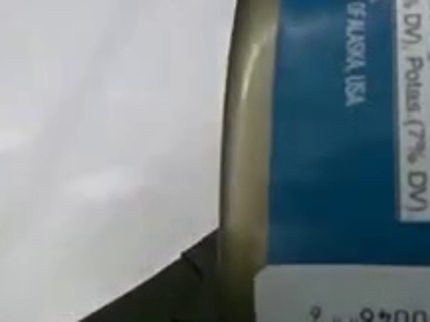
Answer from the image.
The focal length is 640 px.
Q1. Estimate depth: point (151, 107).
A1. Depth: 42.8 centimeters.

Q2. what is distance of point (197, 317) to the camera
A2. Somewhere near 6.6 centimeters.

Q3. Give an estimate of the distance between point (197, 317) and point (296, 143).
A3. I'd say 2.0 centimeters.

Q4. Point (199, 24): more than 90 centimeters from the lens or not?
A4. No.

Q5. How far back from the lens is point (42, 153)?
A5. 42.1 centimeters or so.

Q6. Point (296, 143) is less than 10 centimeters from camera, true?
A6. Yes.

